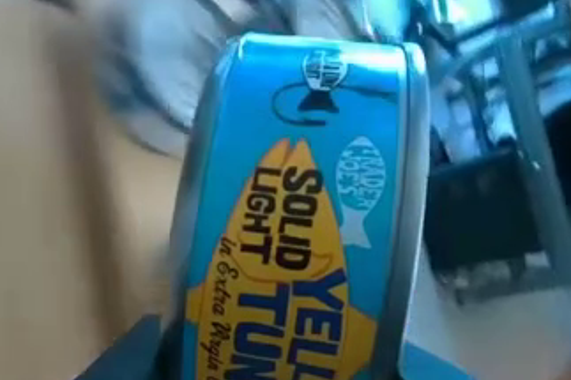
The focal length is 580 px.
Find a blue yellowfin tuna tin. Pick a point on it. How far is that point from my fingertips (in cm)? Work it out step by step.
Where the fingertips would meet: at (266, 340), depth ≈ 10.9 cm
Blue yellowfin tuna tin: at (301, 190), depth ≈ 7.8 cm
Forward = object depth - fingertip depth = 7.8 - 10.9 = -3.1 cm
Right of the fingertips ≈ 0.2 cm
Down from the fingertips ≈ -2.6 cm
Distance = √(forward² + right² + down²) = √((-3.1)² + 0.2² + (-2.6)²) = 4.1 cm
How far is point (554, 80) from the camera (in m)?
2.743
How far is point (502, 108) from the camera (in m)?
2.987
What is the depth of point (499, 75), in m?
2.767
